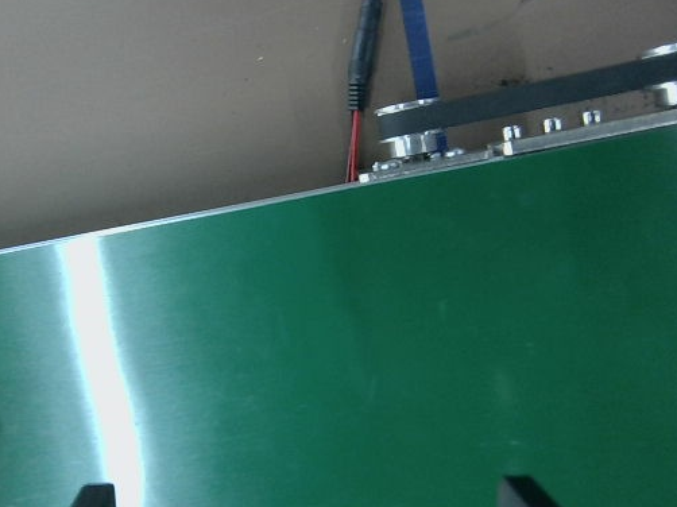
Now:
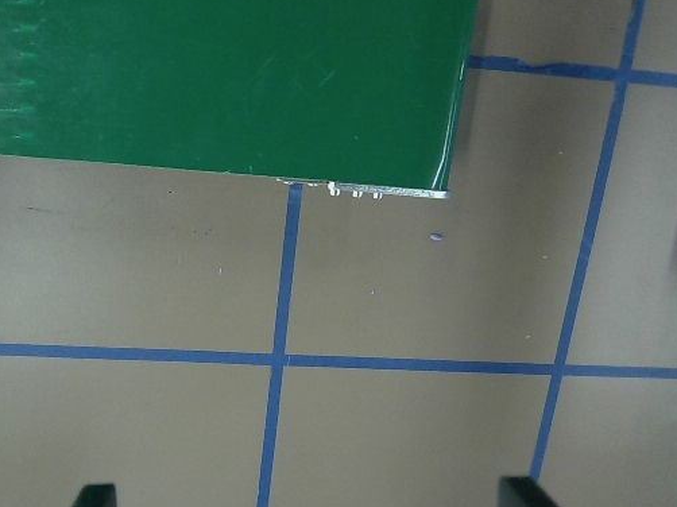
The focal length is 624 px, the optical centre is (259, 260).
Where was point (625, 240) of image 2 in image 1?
out of view
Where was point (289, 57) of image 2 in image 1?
[442, 372]
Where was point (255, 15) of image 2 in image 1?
[375, 327]
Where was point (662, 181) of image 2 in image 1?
out of view
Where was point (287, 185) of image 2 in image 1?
hidden
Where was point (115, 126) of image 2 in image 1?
out of view
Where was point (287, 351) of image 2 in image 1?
out of view
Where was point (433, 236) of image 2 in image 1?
out of view
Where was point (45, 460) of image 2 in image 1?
out of view
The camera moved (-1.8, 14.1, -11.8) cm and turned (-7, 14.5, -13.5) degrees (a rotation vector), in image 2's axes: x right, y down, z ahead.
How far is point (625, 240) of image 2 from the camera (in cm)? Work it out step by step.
In image 1: out of view, so can't triangulate
Depth ≈ 49.5 cm
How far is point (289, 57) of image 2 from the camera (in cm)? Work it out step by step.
In image 1: (442, 372)
Lens distortion: small
With the camera's turn undone = (442, 372) rotated by (7, -14.5, 13.5) degrees = (258, 312)
Parallax in y = 312 − 57 = 255 px
Pixels from centre = 312 − 260 = 52 px
Depth = (focal length × move down − pixels from centre × move ahead) ÷ parallax = (624 × 14.1 − 52 × (-11.8)) ÷ 255 = (8798.4 − (-613.6)) ÷ 255 = 9412 ÷ 255 = 36.9 cm
